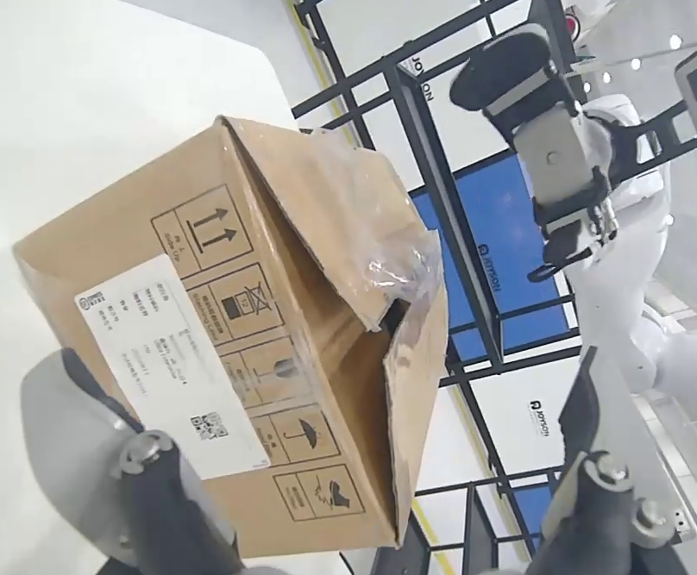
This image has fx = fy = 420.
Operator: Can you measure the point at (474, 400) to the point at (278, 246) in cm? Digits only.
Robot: 330.3
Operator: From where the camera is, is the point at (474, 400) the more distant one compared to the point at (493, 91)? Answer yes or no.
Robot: Yes
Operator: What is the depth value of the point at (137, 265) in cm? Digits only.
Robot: 21.7
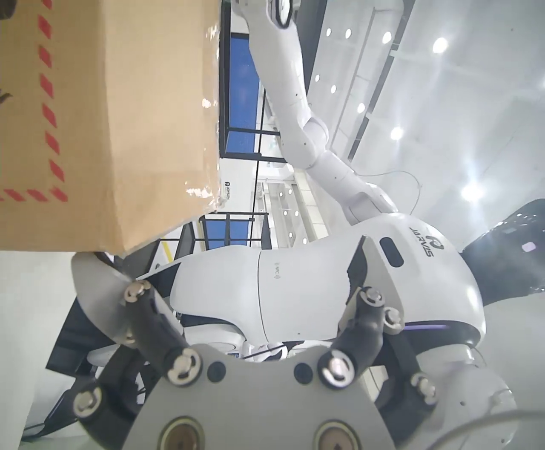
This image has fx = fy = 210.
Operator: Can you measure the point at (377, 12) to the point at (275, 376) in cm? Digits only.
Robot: 582.9
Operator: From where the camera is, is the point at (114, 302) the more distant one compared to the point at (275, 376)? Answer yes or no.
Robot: Yes
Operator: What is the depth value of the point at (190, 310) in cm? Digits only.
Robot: 40.4
